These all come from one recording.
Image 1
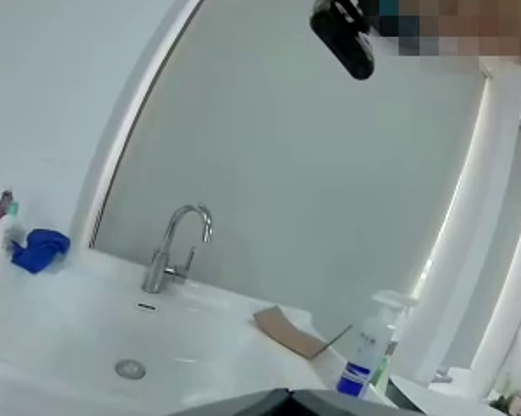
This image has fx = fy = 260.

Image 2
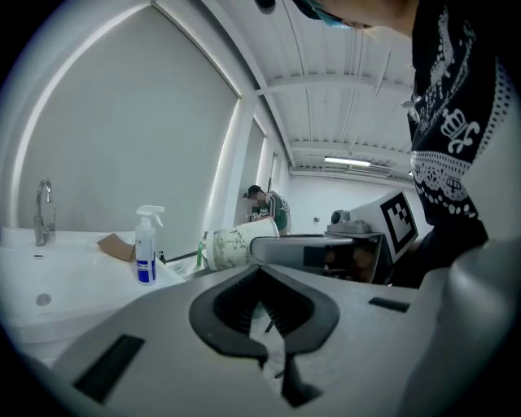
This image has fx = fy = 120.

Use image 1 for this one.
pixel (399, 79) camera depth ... 117.0 cm
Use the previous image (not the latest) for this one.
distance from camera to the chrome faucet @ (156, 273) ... 65.1 cm
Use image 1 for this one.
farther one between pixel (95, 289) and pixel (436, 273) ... Pixel (436, 273)
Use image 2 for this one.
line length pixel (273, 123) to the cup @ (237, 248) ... 282.8 cm
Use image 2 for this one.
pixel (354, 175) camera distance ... 317.9 cm
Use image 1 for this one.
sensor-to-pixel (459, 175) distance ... 133.1 cm
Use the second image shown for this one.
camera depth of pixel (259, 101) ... 162.2 cm
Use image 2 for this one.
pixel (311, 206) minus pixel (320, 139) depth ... 113.9 cm
